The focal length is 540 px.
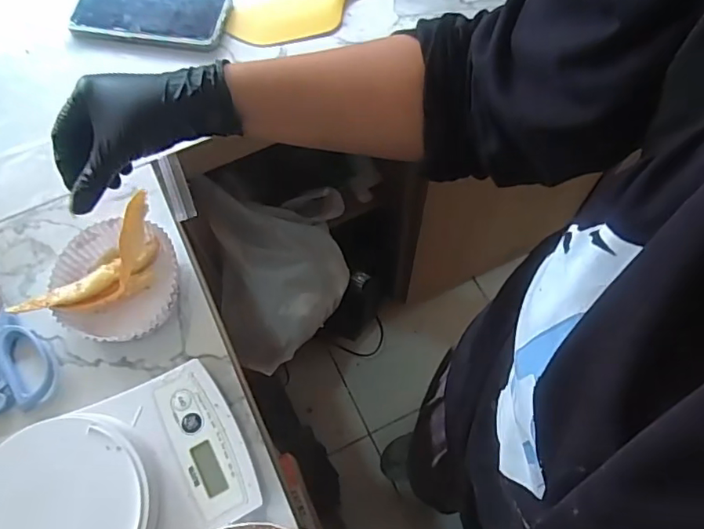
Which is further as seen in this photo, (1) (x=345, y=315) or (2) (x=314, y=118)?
(1) (x=345, y=315)

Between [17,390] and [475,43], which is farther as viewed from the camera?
[17,390]

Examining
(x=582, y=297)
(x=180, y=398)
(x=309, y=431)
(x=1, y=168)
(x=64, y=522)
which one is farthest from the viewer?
(x=309, y=431)

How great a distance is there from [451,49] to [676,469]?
26.1cm

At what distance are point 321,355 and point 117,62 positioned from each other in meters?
0.83

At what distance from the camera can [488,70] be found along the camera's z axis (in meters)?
0.28

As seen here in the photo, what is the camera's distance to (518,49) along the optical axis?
0.26 metres

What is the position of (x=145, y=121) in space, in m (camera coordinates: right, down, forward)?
(-0.140, -0.096, 0.367)

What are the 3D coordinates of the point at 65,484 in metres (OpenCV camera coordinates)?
(-0.190, 0.146, 0.349)

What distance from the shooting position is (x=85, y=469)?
35.3cm

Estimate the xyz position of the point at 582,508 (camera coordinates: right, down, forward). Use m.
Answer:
(0.075, 0.079, 0.172)

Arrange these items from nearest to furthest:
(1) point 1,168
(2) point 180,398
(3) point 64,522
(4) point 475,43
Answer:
(4) point 475,43 → (3) point 64,522 → (2) point 180,398 → (1) point 1,168

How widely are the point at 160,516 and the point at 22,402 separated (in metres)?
0.15

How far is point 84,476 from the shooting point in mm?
352

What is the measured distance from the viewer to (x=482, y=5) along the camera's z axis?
588 millimetres

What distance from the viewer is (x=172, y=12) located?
0.57m

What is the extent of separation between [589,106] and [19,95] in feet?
1.94

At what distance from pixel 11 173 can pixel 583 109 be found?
1.649ft

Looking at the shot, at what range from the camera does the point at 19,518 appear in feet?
1.11

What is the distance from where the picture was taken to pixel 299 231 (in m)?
0.77

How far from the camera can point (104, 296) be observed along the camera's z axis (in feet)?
1.42

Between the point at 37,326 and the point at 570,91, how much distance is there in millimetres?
427

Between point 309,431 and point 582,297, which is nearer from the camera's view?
point 582,297
